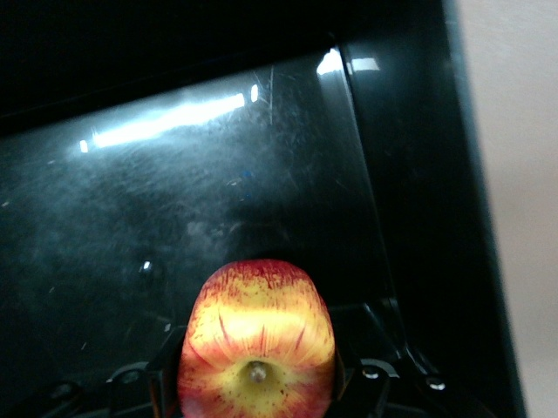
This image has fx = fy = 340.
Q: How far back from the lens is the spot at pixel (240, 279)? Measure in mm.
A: 145 mm
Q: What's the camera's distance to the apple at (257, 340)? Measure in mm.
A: 122 mm
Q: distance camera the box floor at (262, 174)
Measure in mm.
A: 208 mm
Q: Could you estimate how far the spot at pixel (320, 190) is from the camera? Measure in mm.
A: 211 mm
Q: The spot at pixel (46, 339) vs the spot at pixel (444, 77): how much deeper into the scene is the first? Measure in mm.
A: 90 mm
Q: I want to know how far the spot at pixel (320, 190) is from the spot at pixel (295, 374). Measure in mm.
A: 115 mm
